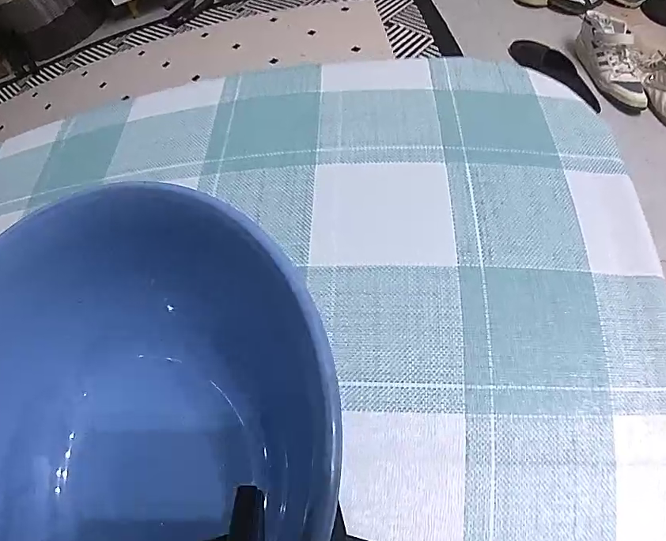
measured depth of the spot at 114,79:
122.0cm.
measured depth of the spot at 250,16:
128.0cm.
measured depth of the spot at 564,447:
19.1cm.
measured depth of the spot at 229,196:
29.0cm.
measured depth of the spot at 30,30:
131.5cm.
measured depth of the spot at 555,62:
95.8cm.
